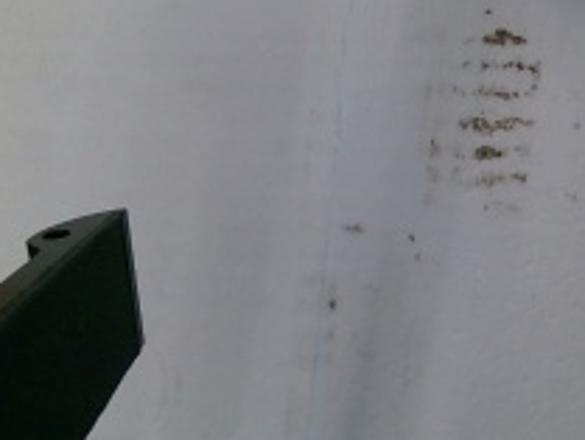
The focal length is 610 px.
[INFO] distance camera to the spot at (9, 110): 270 mm
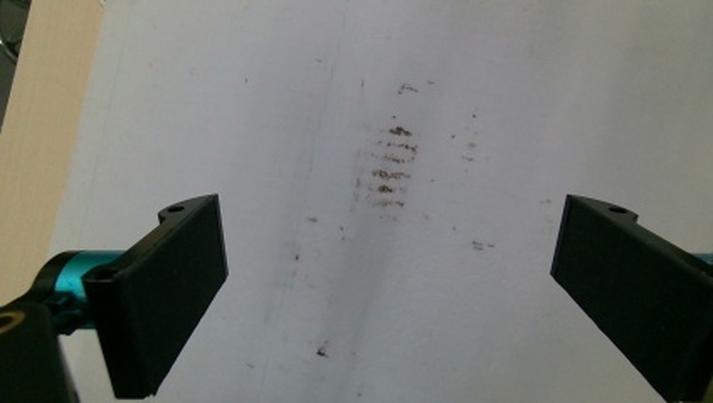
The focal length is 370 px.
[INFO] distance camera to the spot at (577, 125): 263 mm
